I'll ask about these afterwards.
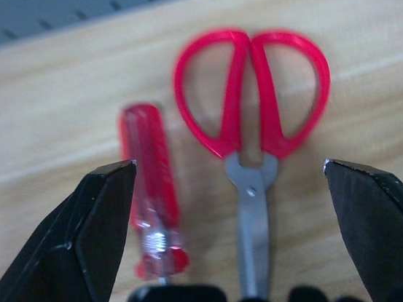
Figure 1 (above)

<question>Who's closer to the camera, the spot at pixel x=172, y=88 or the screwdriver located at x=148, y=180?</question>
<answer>The screwdriver located at x=148, y=180.</answer>
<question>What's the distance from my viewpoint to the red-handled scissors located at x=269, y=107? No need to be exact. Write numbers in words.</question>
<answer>Fifteen centimetres.</answer>
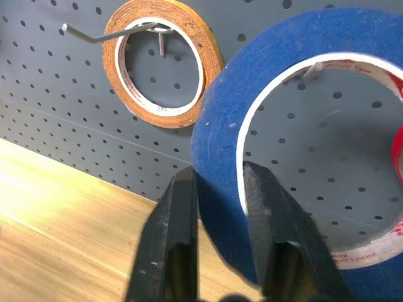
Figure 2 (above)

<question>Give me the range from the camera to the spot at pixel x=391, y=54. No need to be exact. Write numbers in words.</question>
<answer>Nine centimetres.</answer>
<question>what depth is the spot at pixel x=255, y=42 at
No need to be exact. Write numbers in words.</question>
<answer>Ten centimetres.</answer>
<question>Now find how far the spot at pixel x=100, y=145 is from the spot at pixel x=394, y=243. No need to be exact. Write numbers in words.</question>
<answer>Thirty-one centimetres.</answer>
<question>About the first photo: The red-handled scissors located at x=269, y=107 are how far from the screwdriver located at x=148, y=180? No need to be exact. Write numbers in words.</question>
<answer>Seven centimetres.</answer>
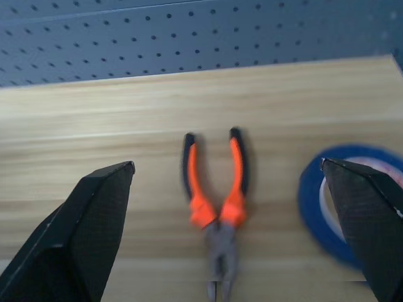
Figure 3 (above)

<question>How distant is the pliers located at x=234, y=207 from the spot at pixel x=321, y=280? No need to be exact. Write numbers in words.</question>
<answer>Nine centimetres.</answer>
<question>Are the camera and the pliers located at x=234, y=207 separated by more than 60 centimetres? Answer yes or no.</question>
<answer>No.</answer>
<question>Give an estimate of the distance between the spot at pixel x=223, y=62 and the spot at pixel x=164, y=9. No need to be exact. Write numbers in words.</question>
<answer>Ten centimetres.</answer>
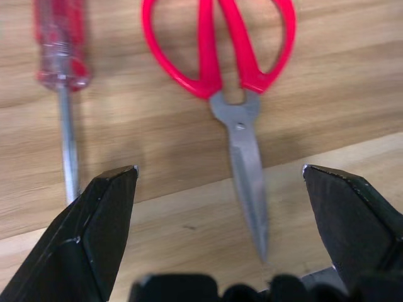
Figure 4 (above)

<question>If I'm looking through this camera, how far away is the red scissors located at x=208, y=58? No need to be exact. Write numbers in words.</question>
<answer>Thirteen centimetres.</answer>
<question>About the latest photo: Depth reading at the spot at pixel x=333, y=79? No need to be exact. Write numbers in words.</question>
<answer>Fourteen centimetres.</answer>
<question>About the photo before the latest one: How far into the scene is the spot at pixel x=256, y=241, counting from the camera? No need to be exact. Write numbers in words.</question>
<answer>Twenty-three centimetres.</answer>
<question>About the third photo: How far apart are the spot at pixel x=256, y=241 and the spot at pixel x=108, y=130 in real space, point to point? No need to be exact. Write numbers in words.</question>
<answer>Twenty centimetres.</answer>
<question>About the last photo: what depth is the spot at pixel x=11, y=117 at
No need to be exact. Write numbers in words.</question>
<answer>Twelve centimetres.</answer>
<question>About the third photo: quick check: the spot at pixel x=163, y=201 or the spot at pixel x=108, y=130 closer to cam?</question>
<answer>The spot at pixel x=163, y=201.</answer>
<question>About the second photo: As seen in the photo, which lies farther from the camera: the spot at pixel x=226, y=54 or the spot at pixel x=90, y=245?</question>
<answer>The spot at pixel x=90, y=245.</answer>
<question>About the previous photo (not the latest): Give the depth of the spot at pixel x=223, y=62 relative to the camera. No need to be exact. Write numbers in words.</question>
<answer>Thirty-five centimetres.</answer>
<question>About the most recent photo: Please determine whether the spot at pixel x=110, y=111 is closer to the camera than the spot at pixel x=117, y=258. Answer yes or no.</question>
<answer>No.</answer>
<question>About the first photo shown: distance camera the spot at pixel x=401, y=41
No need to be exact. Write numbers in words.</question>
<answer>Seventeen centimetres.</answer>
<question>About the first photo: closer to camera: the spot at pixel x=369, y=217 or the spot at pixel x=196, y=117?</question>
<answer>The spot at pixel x=369, y=217.</answer>
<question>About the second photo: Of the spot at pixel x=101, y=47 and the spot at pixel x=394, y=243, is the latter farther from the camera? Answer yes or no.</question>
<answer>No.</answer>
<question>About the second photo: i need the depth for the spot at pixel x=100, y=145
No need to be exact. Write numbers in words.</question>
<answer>Thirty-two centimetres.</answer>
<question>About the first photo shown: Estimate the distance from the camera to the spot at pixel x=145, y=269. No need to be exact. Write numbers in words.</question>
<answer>Twelve centimetres.</answer>
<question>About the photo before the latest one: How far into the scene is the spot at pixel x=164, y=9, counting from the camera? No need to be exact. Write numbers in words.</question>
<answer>Thirty centimetres.</answer>
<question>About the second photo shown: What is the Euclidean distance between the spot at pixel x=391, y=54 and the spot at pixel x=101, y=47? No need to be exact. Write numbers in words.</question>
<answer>Twenty-two centimetres.</answer>
